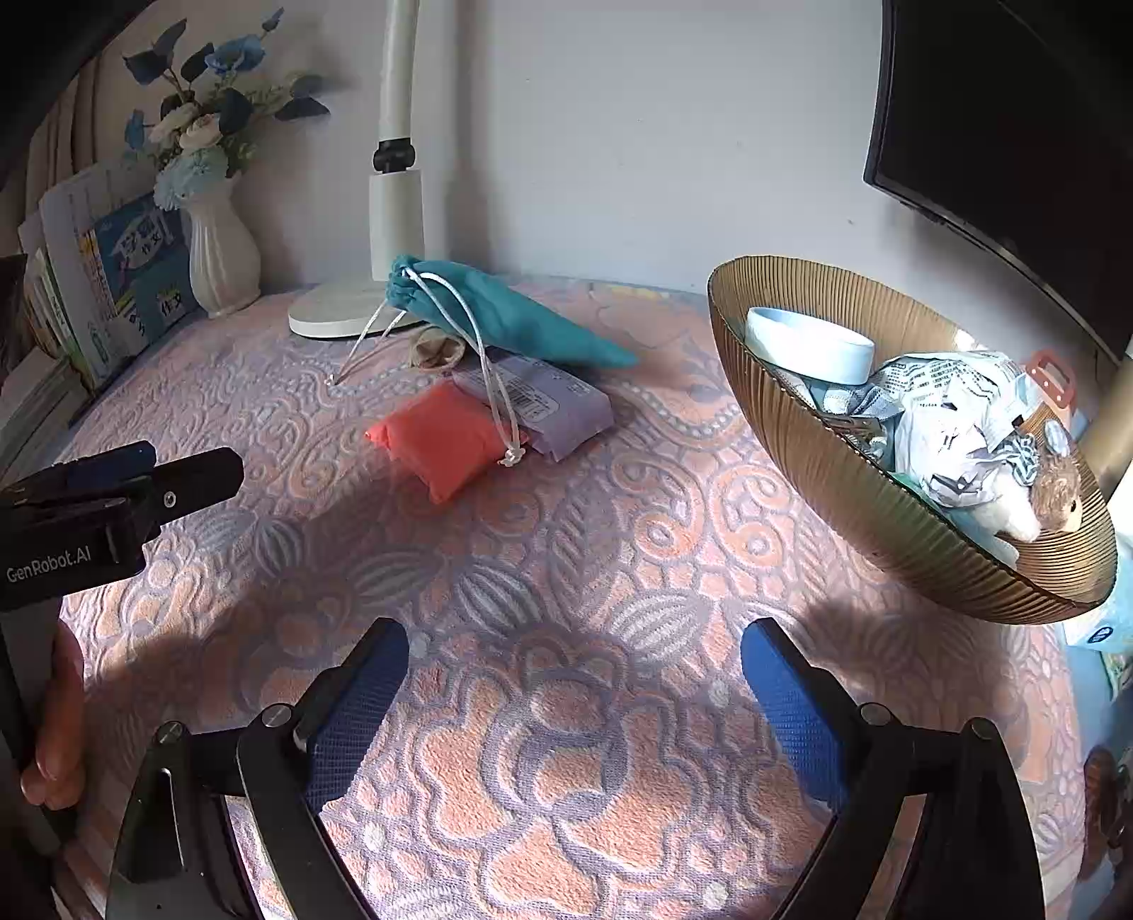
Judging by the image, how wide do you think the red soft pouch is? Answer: 4.3cm
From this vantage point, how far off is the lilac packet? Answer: 19.0cm
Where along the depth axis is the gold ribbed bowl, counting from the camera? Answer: 10.9cm
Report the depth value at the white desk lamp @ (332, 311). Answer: 27.2cm
